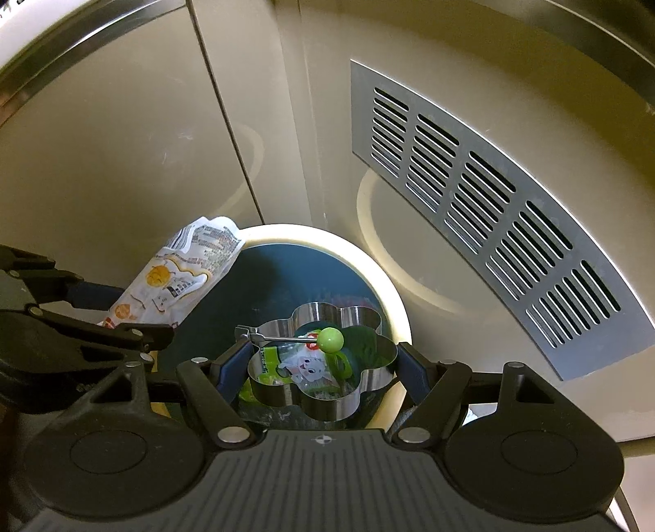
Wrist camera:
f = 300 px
depth difference (the surface at <129, 204> farther than the surface at <245, 36>): 47 mm
distance from camera to the surface at <450, 412>: 64 mm
the surface at <236, 370> distance from the surface at <129, 204>: 230 mm
